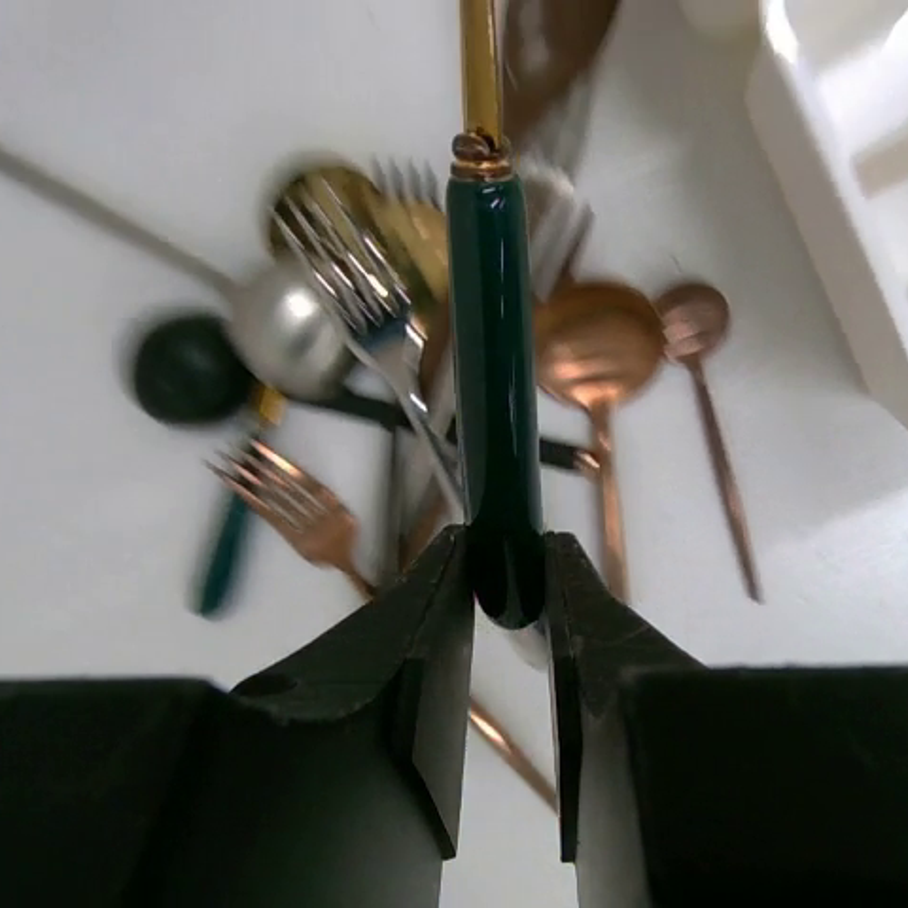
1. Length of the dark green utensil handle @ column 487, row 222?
0.08 meters
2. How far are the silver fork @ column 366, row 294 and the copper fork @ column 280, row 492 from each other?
0.09 meters
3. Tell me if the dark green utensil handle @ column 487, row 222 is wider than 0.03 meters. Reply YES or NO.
NO
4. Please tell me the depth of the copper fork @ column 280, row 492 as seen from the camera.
0.29 meters
